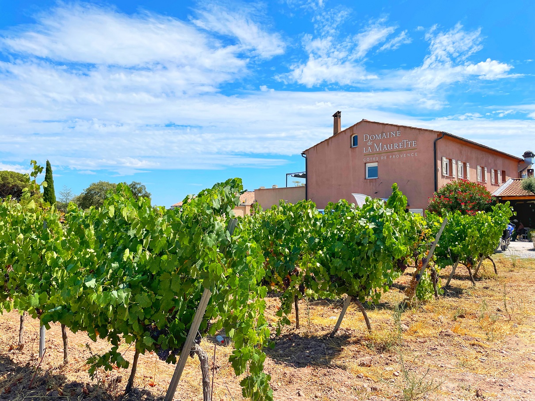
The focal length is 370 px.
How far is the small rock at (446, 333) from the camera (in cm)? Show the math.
Edges: (438, 333), (454, 333)
True span ≈ 23.5 cm
Apparent span = 454 - 438 = 16 px
Distance = focal length * true span / apparent span = 370 * 23.5 / 16 = 543.4 cm
